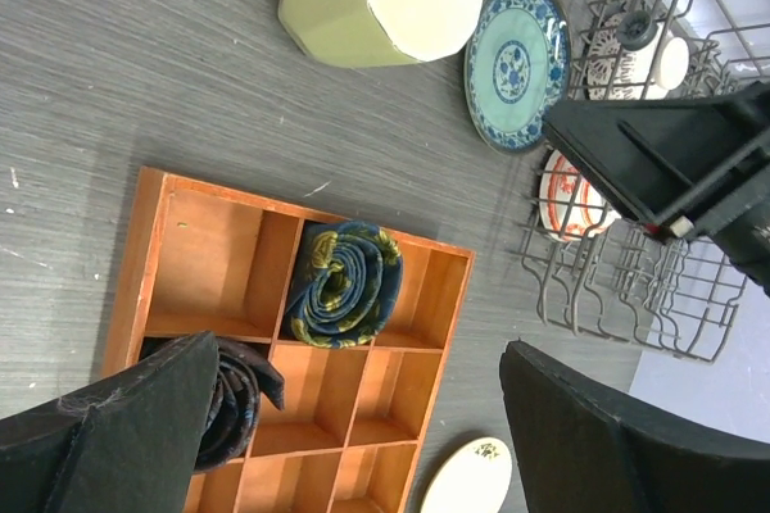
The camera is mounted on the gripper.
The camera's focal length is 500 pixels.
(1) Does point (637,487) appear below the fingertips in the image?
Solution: yep
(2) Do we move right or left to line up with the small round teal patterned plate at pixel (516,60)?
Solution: right
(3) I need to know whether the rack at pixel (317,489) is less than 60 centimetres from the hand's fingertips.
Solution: yep
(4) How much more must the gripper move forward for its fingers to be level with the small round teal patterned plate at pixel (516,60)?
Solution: 0.372 metres
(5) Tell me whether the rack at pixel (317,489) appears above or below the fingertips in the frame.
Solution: below
